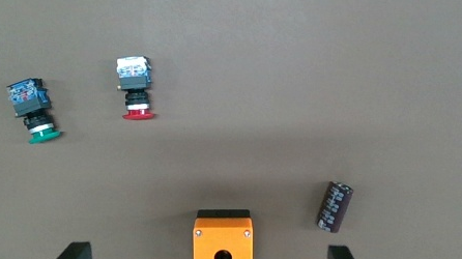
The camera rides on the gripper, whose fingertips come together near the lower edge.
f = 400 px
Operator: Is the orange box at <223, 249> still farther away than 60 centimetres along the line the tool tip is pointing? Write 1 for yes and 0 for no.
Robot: 0
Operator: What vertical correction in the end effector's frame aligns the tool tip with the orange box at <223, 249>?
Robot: down: 14.8 centimetres
